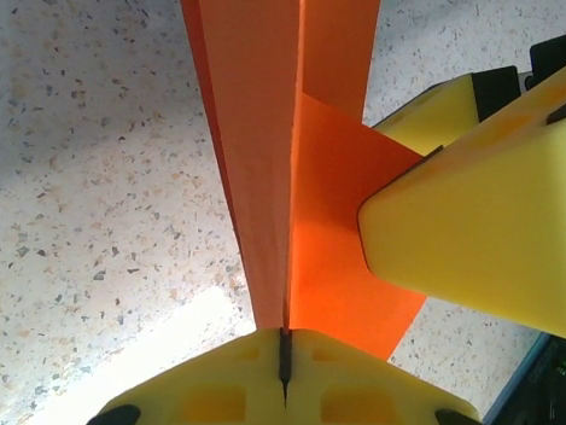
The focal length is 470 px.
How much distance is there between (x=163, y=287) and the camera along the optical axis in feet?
0.597

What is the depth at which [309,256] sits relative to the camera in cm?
11.0

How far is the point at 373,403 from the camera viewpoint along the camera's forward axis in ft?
0.235

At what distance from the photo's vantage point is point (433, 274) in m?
0.085

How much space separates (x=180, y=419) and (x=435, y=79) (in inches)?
10.23

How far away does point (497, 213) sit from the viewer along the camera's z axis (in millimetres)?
74

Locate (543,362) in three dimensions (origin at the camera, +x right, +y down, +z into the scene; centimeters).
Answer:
(20.2, 11.6, 37.0)

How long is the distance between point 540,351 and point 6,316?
1.231 feet

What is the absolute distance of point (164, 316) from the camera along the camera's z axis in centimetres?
18.3

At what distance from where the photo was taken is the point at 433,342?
0.290 metres

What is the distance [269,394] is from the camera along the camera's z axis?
0.067 metres

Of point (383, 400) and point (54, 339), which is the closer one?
point (383, 400)

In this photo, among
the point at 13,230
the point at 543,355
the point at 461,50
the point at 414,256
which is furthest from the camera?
the point at 543,355

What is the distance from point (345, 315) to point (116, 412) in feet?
0.224

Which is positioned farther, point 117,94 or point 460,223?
point 117,94

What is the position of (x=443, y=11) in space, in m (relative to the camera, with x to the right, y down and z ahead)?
(0.099, -0.123, 0.280)

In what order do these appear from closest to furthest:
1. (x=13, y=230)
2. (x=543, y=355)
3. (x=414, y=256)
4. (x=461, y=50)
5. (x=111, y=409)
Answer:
(x=111, y=409)
(x=414, y=256)
(x=13, y=230)
(x=461, y=50)
(x=543, y=355)

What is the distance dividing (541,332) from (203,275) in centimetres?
31.1

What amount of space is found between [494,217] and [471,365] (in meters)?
0.278

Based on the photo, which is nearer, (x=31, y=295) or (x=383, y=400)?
(x=383, y=400)

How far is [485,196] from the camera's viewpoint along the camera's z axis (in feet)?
0.245

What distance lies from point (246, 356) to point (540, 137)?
5.7 centimetres

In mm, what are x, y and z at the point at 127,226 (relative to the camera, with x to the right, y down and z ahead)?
(-57, 5, 172)
